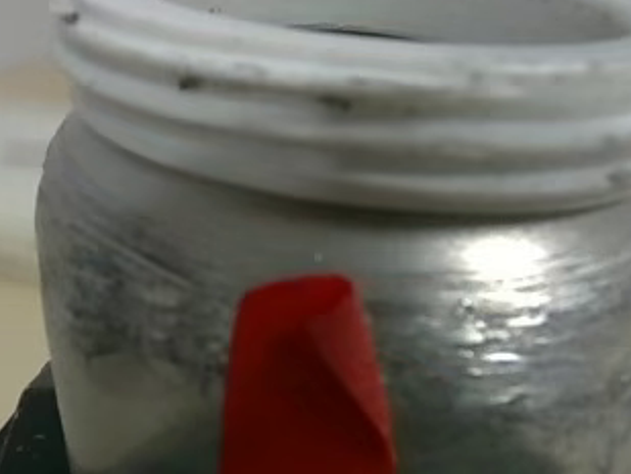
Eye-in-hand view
> is the camera less than 90 mm away from point column 487, row 428
Options: No | Yes
Yes
> Say the depth of point column 480, row 409.
Options: 105 mm | 53 mm | 415 mm | 209 mm
53 mm
> So how far is point column 576, row 389 from point column 503, row 41?
Options: 34 mm | 21 mm
34 mm
> How far do you reckon point column 529, row 466 is from point column 268, row 84?
Options: 57 mm | 30 mm
30 mm
> am i right that point column 529, row 466 is further from camera than point column 503, row 41
Options: No | Yes
No
> distance point column 487, row 428 and point column 129, row 92
Options: 7 mm | 32 mm | 15 mm
32 mm
> Distance of point column 576, row 389 from the lens?
Options: 417 mm | 213 mm | 109 mm | 55 mm
55 mm
